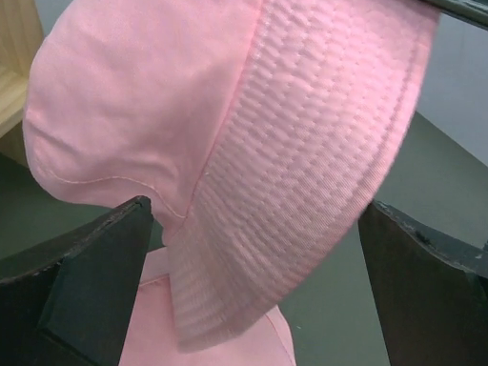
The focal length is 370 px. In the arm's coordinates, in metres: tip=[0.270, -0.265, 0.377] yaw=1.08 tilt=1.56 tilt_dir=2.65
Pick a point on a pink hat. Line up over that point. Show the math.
Pink hat: pixel (225, 78)
Where the gripper would land: (253, 203)
Offset right in the picture ≈ -0.016 m
Offset up in the picture ≈ 0.029 m
Picture right, in the arm's axes = (cos(yaw), sin(yaw)) = (cos(1.08), sin(1.08)) = (0.471, 0.882)
Picture up, in the arm's axes = (-sin(yaw), cos(yaw)) = (-0.882, 0.471)
Move = offset right * picture right + offset up * picture up = -0.016 * (0.471, 0.882) + 0.029 * (-0.882, 0.471) = (-0.033, 0.000) m
Target = tip + move = (0.270, -0.265) + (-0.033, 0.000) = (0.237, -0.265) m
Length of the move = sqrt((-0.033)^2 + 0.000^2) = 0.033 m
Lined up before the move (within 0.02 m)? 0.033 >= 0.02, so no
